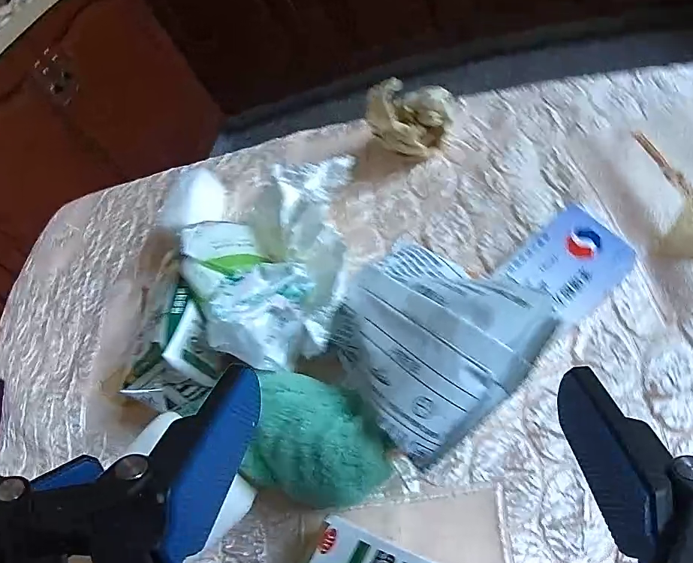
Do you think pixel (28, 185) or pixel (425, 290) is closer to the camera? Pixel (425, 290).
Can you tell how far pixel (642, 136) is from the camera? 9.3 inches.
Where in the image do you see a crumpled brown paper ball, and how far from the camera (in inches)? (411, 120), 11.2 inches
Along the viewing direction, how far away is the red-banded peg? No red-banded peg in view, so I can't say.
